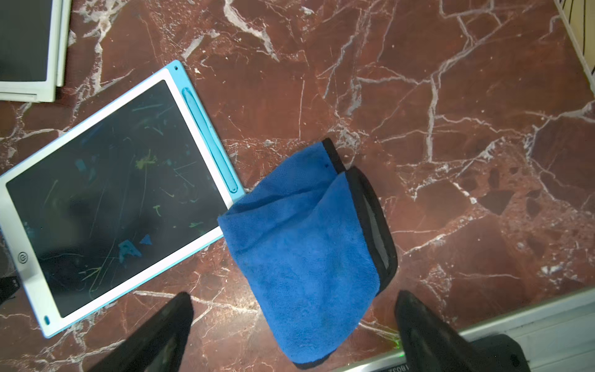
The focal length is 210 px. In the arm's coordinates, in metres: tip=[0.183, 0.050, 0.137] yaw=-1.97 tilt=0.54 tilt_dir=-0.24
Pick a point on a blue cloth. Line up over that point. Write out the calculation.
Blue cloth: pixel (292, 229)
Going straight down, the gripper lands at: (304, 250)
Offset right in the picture: about -0.011 m
Offset up in the picture: about 0.018 m
Picture right, in the arm's axes = (cos(yaw), sin(yaw)) = (cos(-1.97), sin(-1.97)) = (-0.389, -0.921)
Picture up, in the arm's axes = (-sin(yaw), cos(yaw)) = (0.921, -0.389)
Move = offset right * picture right + offset up * picture up = -0.011 * (-0.389, -0.921) + 0.018 * (0.921, -0.389) = (0.021, 0.003) m
New position = tip + move = (0.183, 0.050) + (0.021, 0.003) = (0.204, 0.053) m
Length of the move = sqrt(0.021^2 + 0.003^2) = 0.021 m
Lined up to begin with (within 0.02 m)? 0.021 >= 0.02, so no
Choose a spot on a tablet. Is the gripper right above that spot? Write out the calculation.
Tablet: pixel (114, 202)
Going straight down, the gripper lands at: (304, 250)
Offset right in the picture: about -0.223 m
Offset up in the picture: about 0.039 m
Picture right, in the arm's axes = (cos(yaw), sin(yaw)) = (cos(-1.97), sin(-1.97)) = (-0.389, -0.921)
Picture up, in the arm's axes = (-sin(yaw), cos(yaw)) = (0.921, -0.389)
Move = offset right * picture right + offset up * picture up = -0.223 * (-0.389, -0.921) + 0.039 * (0.921, -0.389) = (0.123, 0.190) m
New position = tip + move = (0.183, 0.050) + (0.123, 0.190) = (0.306, 0.240) m
Length of the move = sqrt(0.123^2 + 0.190^2) = 0.226 m
Lined up (within 0.02 m)? 0.226 >= 0.02, so no
